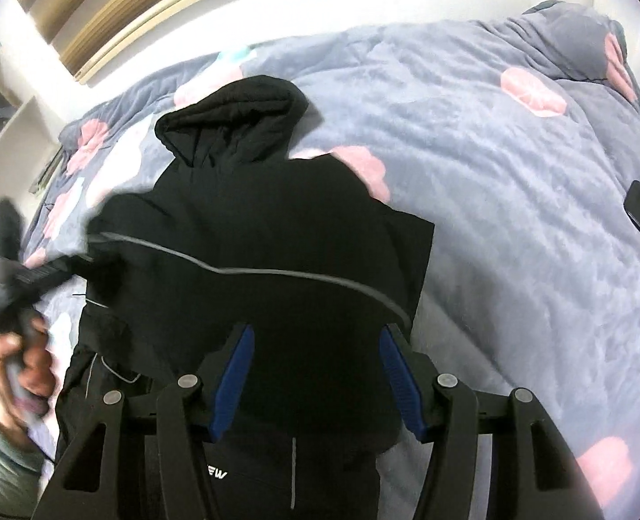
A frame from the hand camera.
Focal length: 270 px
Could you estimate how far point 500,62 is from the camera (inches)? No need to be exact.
~13in.
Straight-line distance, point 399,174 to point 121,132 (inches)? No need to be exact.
~32in.
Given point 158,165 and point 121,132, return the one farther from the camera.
Point 121,132.
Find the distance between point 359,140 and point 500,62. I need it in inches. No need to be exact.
~14in.
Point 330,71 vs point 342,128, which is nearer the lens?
Point 342,128.
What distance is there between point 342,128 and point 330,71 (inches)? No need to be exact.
~7in.
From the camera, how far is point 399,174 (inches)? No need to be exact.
~13in.
